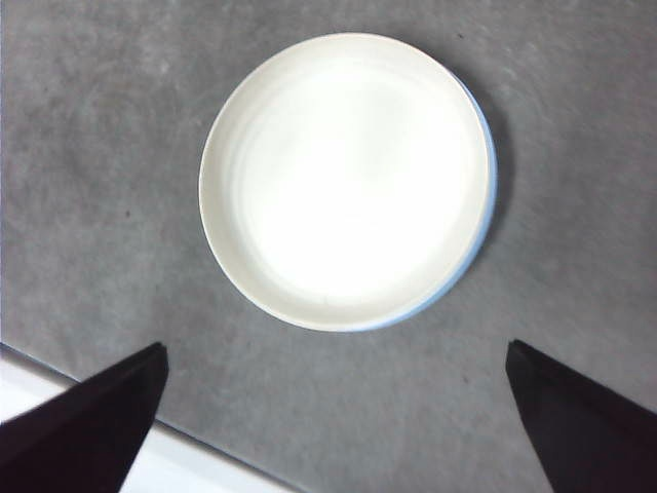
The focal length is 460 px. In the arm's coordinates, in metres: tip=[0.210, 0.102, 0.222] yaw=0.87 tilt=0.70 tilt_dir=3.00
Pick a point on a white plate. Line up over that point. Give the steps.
White plate: at (347, 179)
Spot straight below the gripper: (460, 349)
Error right in the image: about -0.075 m
Error up in the image: about 0.123 m
Image right, in the arm's axes = (cos(yaw), sin(yaw)) = (cos(0.87), sin(0.87)) = (0.645, 0.764)
Image up, in the arm's axes = (-sin(yaw), cos(yaw)) = (-0.764, 0.645)
Move = error right * image right + error up * image up = -0.075 * (0.645, 0.764) + 0.123 * (-0.764, 0.645) = (-0.142, 0.022) m
Goal = tip + move = (0.210, 0.102) + (-0.142, 0.022) = (0.068, 0.124) m
Distance to move = sqrt((-0.142)^2 + 0.022^2) = 0.144 m
Lined up already (within 0.02 m)? 0.144 >= 0.02, so no
